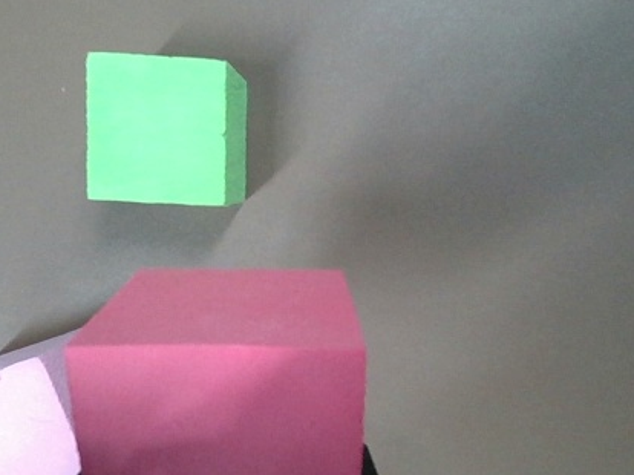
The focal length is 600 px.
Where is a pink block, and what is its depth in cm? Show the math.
Pixel: (216, 380)
Opposite edges: (77, 436), (362, 436)
Apparent size = 362 − 77 = 285 px
Physical size ≈ 5.8 cm
Distance from the camera = focal length × physical size / apparent size = 600 × 5.8 / 285 = 12.2 cm
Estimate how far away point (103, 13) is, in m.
0.300
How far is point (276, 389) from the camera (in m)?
0.117
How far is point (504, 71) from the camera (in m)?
0.286
